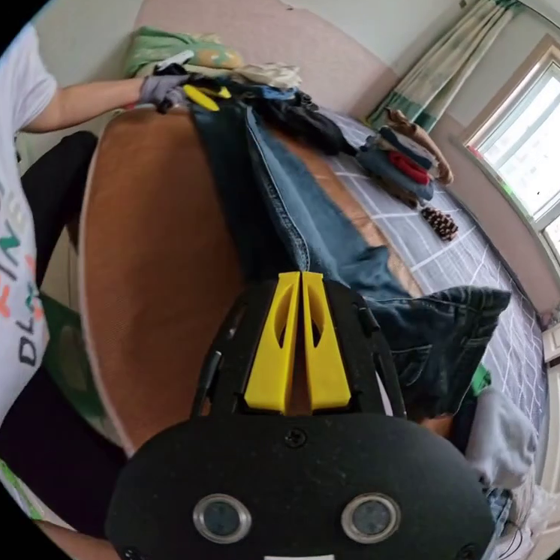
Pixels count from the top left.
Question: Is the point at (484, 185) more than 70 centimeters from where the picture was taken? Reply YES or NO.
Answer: YES.

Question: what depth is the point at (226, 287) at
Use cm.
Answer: Roughly 37.5 centimeters.

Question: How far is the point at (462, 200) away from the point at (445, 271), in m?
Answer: Roughly 1.984 meters.

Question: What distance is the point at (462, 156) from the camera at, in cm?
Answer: Roughly 175.4 centimeters.

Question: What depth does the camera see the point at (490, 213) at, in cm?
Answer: Roughly 175.1 centimeters.

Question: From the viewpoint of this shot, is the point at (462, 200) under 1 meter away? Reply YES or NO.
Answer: NO.

